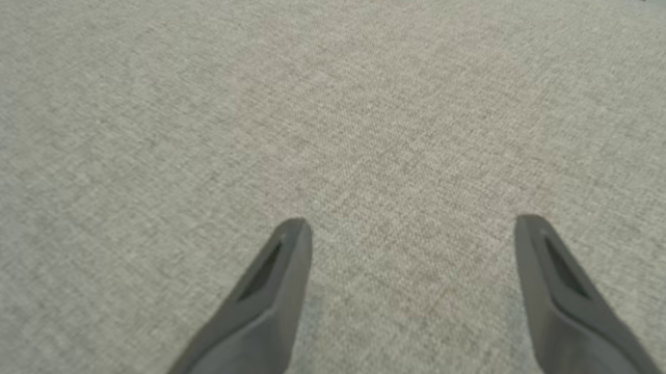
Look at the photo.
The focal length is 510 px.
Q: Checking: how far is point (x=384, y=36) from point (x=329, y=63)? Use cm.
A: 3.0 cm.
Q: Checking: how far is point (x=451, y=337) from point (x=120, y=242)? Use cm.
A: 8.4 cm.
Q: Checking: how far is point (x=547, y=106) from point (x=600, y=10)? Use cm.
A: 10.0 cm.
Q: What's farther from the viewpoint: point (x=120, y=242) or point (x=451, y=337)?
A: Point (x=120, y=242).
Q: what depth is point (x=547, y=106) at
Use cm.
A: 16.5 cm.
